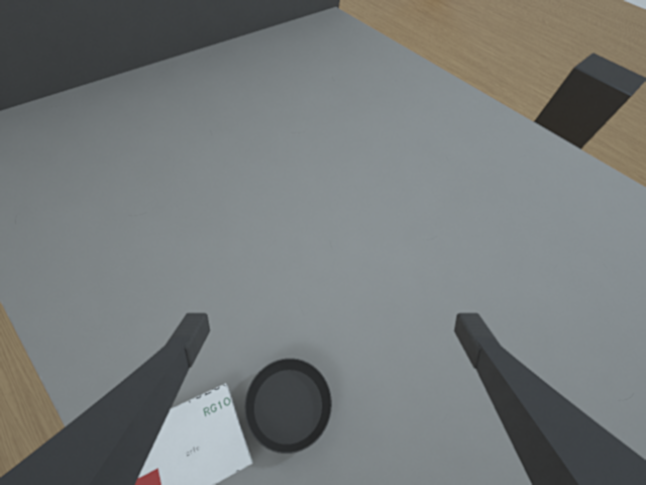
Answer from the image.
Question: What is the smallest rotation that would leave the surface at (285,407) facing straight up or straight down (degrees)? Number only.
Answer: 0

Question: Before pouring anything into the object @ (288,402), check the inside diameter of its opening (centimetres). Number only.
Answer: 8

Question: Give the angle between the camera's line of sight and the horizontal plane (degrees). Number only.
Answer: 56

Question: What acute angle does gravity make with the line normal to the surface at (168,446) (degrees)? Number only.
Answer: 0

